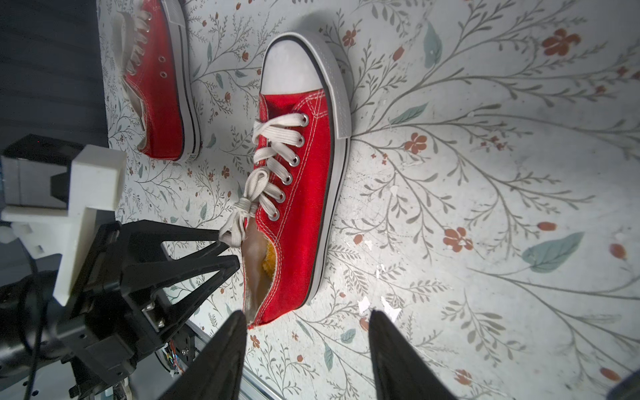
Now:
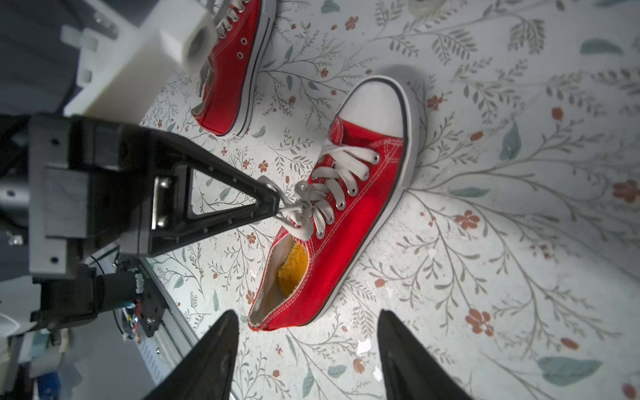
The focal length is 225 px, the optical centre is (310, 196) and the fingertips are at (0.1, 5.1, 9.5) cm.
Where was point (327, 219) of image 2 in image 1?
[276, 198]
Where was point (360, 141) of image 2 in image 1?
[284, 109]
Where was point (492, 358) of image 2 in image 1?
[479, 270]
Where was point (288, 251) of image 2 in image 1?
[264, 242]
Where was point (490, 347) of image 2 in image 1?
[474, 259]
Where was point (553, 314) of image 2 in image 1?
[522, 203]
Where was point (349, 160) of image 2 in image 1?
[278, 133]
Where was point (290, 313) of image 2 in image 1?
[280, 299]
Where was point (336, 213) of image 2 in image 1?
[284, 189]
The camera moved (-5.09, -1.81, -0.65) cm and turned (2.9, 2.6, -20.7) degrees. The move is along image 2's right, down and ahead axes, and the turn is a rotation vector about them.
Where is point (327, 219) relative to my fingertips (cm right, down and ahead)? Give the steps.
Same point in image 1: (276, 198)
Lens distortion: small
Corrected for the turn = (276, 198) rotated by (-2.9, -2.6, 20.7) degrees = (265, 195)
Disparity in x = 265 - 327 = -62 px
Pixels from centre = 265 - 310 = -45 px
Depth = (focal length * move right - pixels from centre * move ahead) / disparity = (225 * (-5.09) - (-45) * (-0.65)) / (-62) = (-1145.25 - 29.25) / (-62) = -1174.5 / (-62) = 18.9 cm
Right of the camera ~ 1.5 cm
Down from the camera ~ 1.8 cm
From the fingertips = (right, down, depth) - fingertips = (1.5, 1.8, 18.9) - (0.1, 5.1, 9.5) = (1.4, -3.3, 9.4) cm
Between the fingers? no
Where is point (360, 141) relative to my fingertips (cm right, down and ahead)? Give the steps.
Same point in image 1: (284, 109)
Lens distortion: small
Corrected for the turn = (284, 109) rotated by (-2.9, -2.6, 20.7) degrees = (304, 116)
Disparity in x = 304 - 360 = -56 px
Pixels from centre = 304 - 310 = -6 px
Depth = (focal length * move right - pixels from centre * move ahead) / disparity = (225 * (-5.09) - (-6) * (-0.65)) / (-56) = (-1145.25 - 3.9) / (-56) = -1149.15 / (-56) = 20.5 cm
Right of the camera ~ 4.6 cm
Down from the camera ~ -4.7 cm
From the fingertips = (right, down, depth) - fingertips = (4.6, -4.7, 20.5) - (0.1, 5.1, 9.5) = (4.5, -9.8, 11.0) cm
Between the fingers? no
